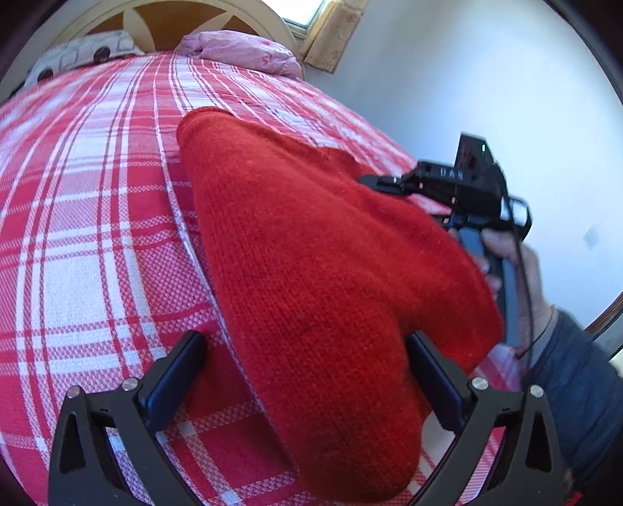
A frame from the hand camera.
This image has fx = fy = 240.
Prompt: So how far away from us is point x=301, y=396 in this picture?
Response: 7.3 cm

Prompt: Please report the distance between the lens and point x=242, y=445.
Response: 7.9 cm

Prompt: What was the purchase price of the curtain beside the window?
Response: The purchase price of the curtain cannot be determined from the photo.

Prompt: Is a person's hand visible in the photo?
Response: Yes, a person's hand is visible on the right side, holding a device.

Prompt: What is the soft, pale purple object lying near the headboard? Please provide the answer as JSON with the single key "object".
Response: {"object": "pillow"}

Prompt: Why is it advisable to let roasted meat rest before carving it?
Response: Resting allows the meat to retain more of its juices when it is carved.

